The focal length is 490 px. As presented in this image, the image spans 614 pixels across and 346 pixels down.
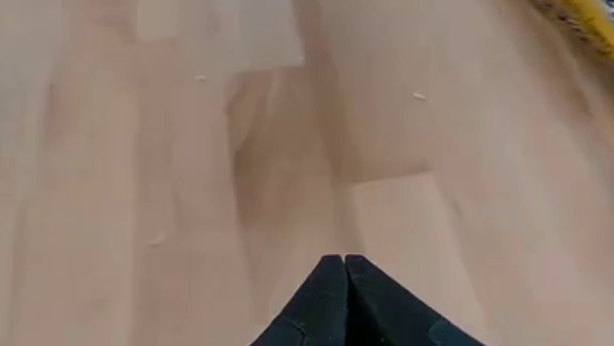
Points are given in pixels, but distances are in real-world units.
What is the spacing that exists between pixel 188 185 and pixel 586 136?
196 mm

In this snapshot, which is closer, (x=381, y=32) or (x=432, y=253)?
(x=432, y=253)

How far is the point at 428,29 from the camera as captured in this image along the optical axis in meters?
0.29

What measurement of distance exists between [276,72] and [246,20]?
4.7 cm

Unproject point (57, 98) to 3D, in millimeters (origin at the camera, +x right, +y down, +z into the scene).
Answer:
(-130, -39, 256)

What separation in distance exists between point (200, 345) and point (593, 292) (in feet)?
0.53

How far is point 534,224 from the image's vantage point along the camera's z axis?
0.22 metres

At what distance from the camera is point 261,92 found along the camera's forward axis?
0.26 m

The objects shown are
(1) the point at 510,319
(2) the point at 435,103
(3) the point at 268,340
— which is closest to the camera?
(3) the point at 268,340

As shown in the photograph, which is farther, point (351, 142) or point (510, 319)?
point (351, 142)

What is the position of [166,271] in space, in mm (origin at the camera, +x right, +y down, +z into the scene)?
(-59, 41, 203)

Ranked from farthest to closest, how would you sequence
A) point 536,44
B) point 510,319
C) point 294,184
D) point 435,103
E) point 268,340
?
point 536,44 → point 435,103 → point 294,184 → point 510,319 → point 268,340

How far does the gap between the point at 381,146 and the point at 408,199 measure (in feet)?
0.10

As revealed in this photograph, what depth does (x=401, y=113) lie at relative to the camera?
251 millimetres

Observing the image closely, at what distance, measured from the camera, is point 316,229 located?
0.705ft

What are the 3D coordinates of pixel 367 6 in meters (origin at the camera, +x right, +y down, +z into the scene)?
(0.037, -0.099, 0.297)

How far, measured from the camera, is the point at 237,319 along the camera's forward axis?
193mm

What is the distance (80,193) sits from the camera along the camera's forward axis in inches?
8.82

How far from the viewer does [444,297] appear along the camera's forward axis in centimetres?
19.9

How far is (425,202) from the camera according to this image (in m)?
0.22

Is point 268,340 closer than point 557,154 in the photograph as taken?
Yes

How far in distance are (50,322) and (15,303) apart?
18 mm

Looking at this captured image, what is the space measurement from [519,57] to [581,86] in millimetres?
35
